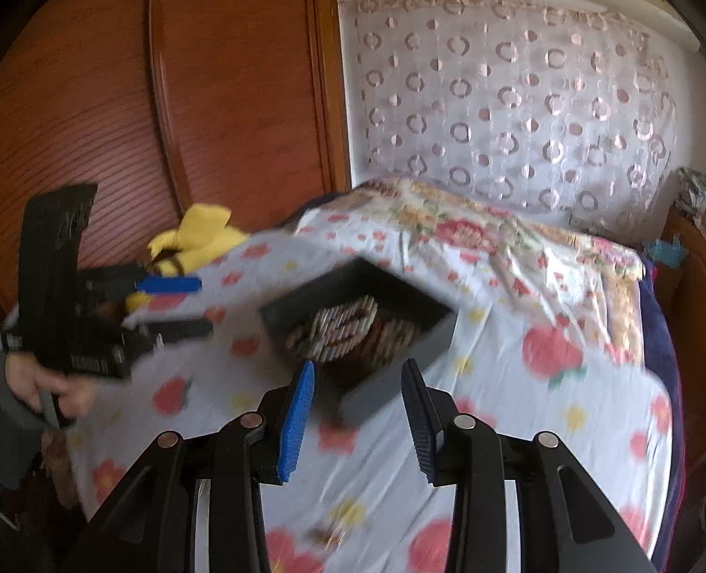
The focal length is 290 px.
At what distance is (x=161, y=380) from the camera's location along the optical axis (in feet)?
0.819

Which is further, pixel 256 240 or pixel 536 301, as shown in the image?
pixel 536 301

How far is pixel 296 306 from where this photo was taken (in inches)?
10.78

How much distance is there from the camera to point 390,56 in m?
1.521

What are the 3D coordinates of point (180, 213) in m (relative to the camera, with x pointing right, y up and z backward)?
(-0.563, 0.244, -0.791)

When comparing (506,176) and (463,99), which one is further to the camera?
(506,176)

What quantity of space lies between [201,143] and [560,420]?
104.0cm

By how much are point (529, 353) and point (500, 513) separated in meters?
0.255

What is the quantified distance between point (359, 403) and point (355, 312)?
0.357 ft

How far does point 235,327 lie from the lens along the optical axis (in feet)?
1.019

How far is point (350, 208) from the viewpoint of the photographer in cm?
111.9

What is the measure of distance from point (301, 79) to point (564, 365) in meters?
1.267

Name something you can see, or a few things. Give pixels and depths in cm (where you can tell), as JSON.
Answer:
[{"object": "box", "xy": [396, 377]}, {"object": "necklaces", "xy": [345, 331]}, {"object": "plush toy", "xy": [197, 239], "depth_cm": 64.7}]

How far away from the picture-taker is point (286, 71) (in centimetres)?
87.2

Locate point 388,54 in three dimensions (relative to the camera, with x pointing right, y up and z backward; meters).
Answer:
(0.242, 1.658, -1.524)

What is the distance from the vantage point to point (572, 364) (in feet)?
0.734

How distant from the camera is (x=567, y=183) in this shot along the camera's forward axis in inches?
53.79

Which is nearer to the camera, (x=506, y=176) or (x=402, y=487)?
(x=402, y=487)
